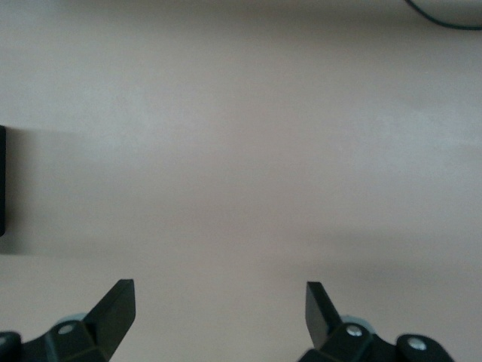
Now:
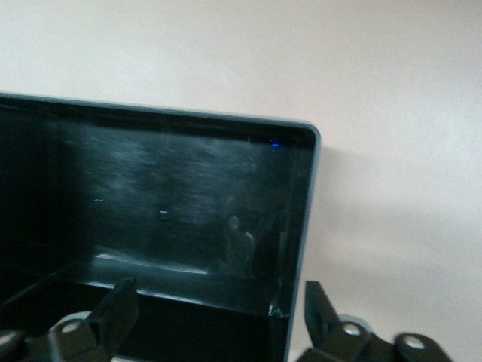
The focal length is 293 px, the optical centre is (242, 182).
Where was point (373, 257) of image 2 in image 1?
[359, 200]
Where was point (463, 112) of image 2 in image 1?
[391, 113]
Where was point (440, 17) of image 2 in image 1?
[369, 66]
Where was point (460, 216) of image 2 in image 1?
[401, 168]
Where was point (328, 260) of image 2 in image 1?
[335, 207]
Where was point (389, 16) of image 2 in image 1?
[344, 68]
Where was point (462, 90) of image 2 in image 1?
[387, 101]
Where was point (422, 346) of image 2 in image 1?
on the gripper
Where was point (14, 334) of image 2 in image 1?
on the gripper
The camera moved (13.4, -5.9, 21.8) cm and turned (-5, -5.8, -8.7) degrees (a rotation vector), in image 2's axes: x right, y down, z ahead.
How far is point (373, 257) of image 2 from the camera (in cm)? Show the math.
Same point in image 1: (359, 200)
Lens distortion: small
Without the rotation = (359, 200) rotated by (5, 5.8, 8.7) degrees = (392, 195)
Shift in y = 195 - 257 = -62 px
Pixels from centre = 195 - 182 = 13 px
Depth = (focal length * move down - pixels from centre * move ahead) / shift = (293 * (-5.9) - 13 * 21.8) / (-62) = (-1728.7 - 283.4) / (-62) = -2012.1 / (-62) = 32.5 cm
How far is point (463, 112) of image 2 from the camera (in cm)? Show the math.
Same point in image 1: (391, 113)
Lens distortion: small
Without the rotation = (391, 113) rotated by (5, 5.8, 8.7) degrees = (446, 108)
Shift in x = 446 - 463 = -17 px
Pixels from centre = 446 - 242 = 204 px
Depth = (focal length * move right - pixels from centre * move ahead) / shift = (293 * 13.4 - 204 * 21.8) / (-17) = (3926.2 - 4447.2) / (-17) = -521 / (-17) = 30.6 cm
